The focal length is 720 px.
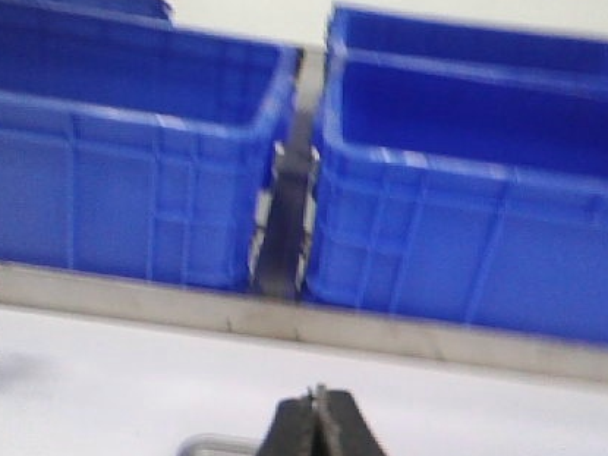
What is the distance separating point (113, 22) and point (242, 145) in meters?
0.358

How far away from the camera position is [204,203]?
1.844ft

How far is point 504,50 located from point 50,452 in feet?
2.961

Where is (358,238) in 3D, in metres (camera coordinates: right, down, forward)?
(0.043, 0.008, 0.570)

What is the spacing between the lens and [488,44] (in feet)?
3.601

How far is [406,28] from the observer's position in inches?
43.04

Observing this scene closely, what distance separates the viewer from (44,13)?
809 mm

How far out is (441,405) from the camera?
544 millimetres

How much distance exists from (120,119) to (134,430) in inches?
8.73

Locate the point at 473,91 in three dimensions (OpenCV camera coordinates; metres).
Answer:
(0.192, -0.153, 0.821)

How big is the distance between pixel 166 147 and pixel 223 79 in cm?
30.6

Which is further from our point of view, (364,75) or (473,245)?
(364,75)

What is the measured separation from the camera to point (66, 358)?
1.741 feet

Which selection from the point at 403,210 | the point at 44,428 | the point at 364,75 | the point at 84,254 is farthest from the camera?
the point at 364,75

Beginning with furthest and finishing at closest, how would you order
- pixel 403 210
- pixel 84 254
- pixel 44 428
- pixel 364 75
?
pixel 364 75 > pixel 84 254 > pixel 403 210 > pixel 44 428

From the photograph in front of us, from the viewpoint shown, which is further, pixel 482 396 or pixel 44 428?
pixel 482 396

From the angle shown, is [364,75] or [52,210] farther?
[364,75]

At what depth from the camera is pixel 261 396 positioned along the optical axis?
1.704 ft

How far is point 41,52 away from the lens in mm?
824

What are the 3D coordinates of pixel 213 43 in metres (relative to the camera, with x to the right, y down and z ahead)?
(-0.101, -0.205, 0.811)

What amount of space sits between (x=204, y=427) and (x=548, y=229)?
11.62 inches

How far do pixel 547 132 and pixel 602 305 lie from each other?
30.9 cm

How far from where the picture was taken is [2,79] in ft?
2.749
